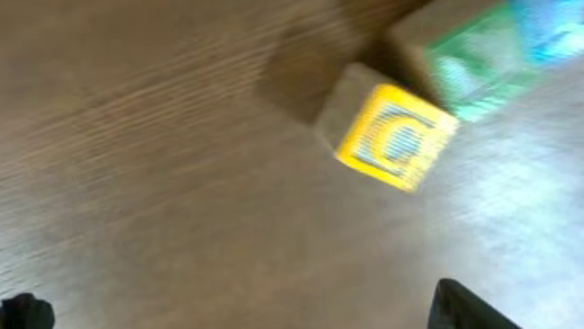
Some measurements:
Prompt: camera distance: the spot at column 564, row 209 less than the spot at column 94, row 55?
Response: no

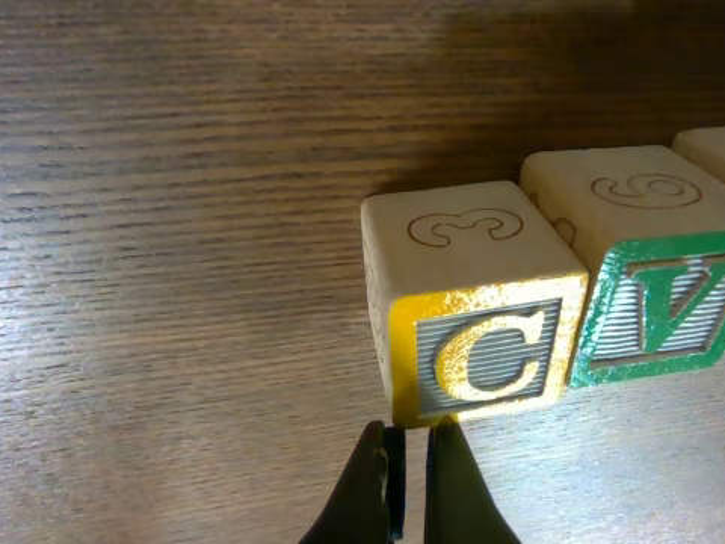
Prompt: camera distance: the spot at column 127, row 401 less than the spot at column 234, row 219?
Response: no

